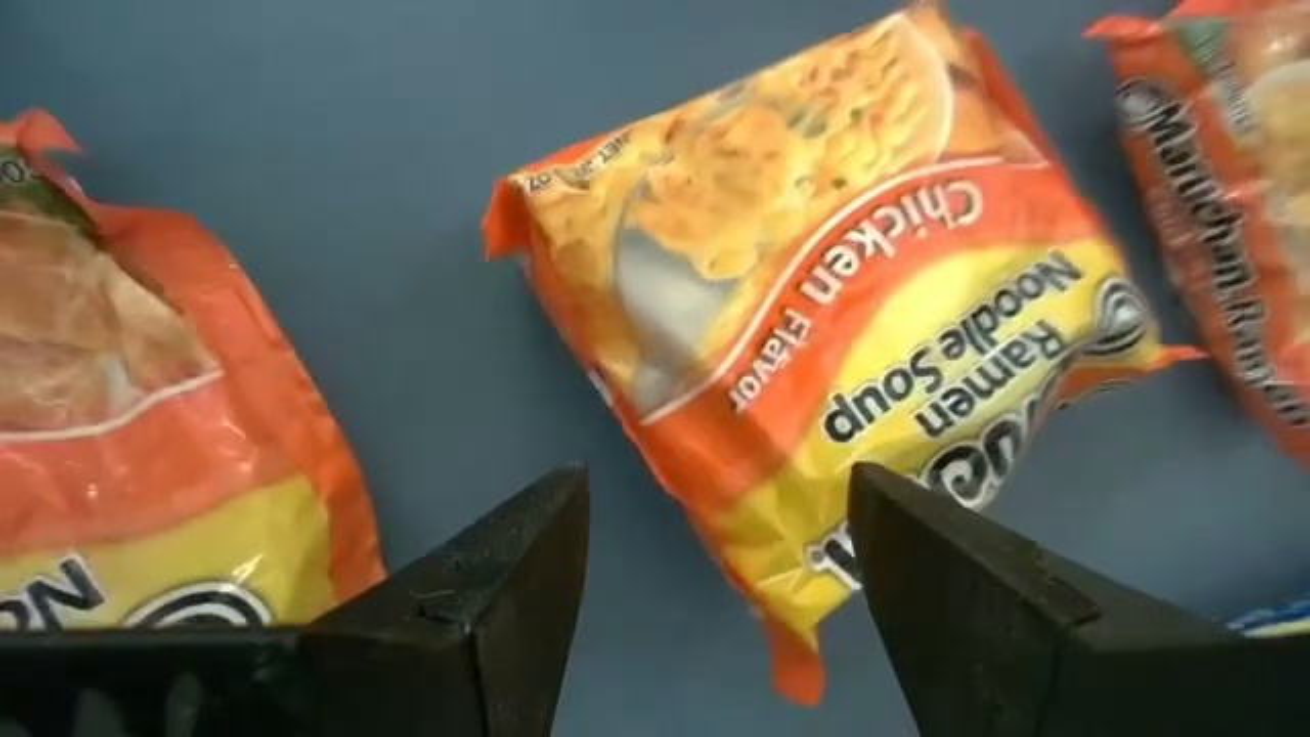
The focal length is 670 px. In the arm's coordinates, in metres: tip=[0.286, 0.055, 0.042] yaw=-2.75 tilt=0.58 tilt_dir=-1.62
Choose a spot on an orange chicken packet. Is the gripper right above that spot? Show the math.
Orange chicken packet: at (860, 351)
Spot straight below the gripper: (694, 490)
Error right in the image ~ 0.030 m
Error up in the image ~ 0.026 m
Image right, in the arm's axes = (cos(yaw), sin(yaw)) = (cos(-2.75), sin(-2.75)) = (-0.924, -0.382)
Image up, in the arm's axes = (-sin(yaw), cos(yaw)) = (0.382, -0.924)
Move = error right * image right + error up * image up = 0.030 * (-0.924, -0.382) + 0.026 * (0.382, -0.924) = (-0.018, -0.035) m
New position = tip + move = (0.286, 0.055) + (-0.018, -0.035) = (0.268, 0.020) m
Distance to move = sqrt((-0.018)**2 + (-0.035)**2) = 0.039 m
Lined up (within 0.02 m)? 0.039 >= 0.02, so no
